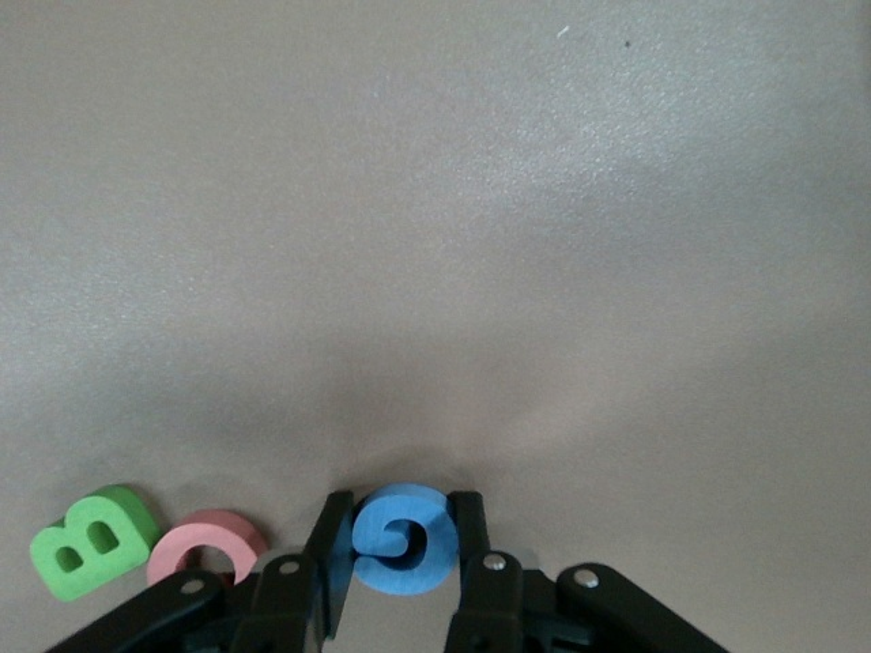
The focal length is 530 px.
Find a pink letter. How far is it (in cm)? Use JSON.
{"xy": [204, 547], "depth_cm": 15.8}
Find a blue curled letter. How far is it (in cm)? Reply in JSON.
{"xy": [399, 542], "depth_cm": 14.9}
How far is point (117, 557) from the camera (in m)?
0.149
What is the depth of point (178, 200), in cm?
14.7
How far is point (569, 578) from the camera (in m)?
0.108
